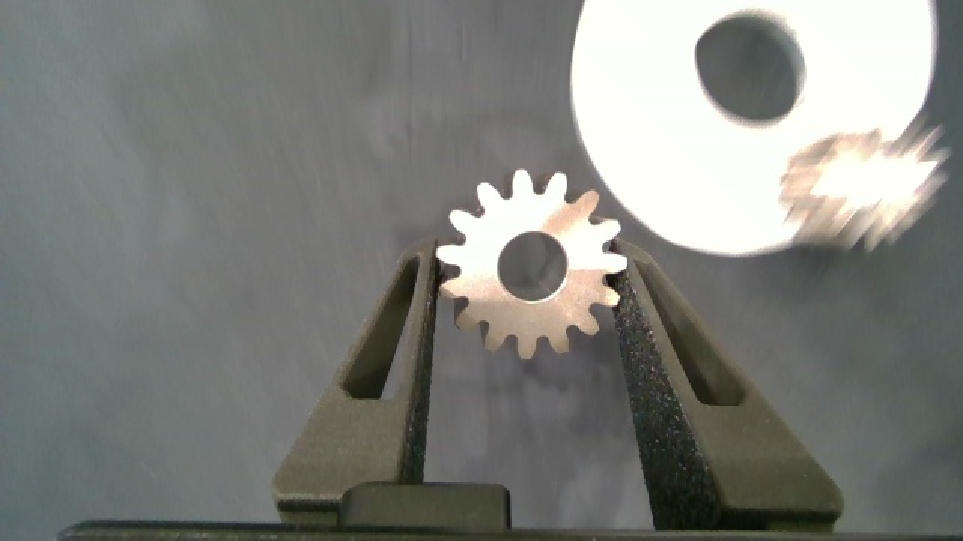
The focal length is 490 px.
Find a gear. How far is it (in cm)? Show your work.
Pixel: (530, 212)
Edges: (516, 173), (544, 335)
Apparent size = sqrt((544 - 516)^2 + (335 - 173)^2) = 164 px
Real size: about 3.5 cm
Depth = focal length * real size / apparent size = 490 * 3.5 / 164 = 10.5 cm
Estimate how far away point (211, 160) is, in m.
0.181
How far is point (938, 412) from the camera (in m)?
0.214
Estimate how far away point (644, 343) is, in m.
0.093
